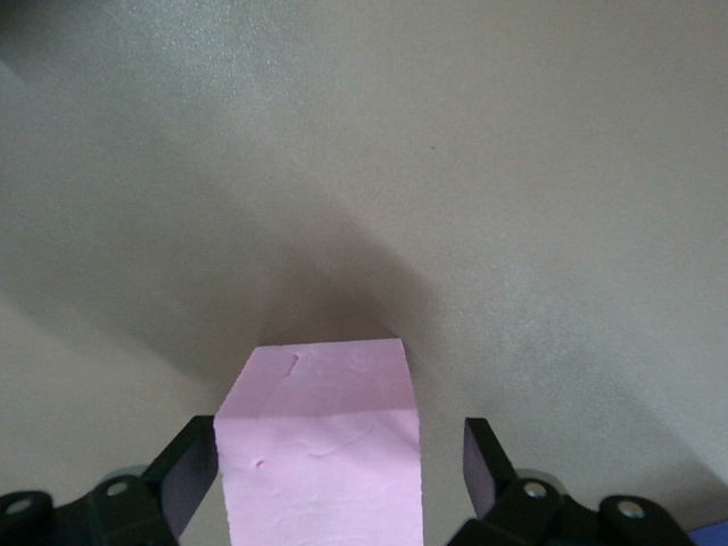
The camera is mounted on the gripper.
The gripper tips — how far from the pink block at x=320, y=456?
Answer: 1.3 in
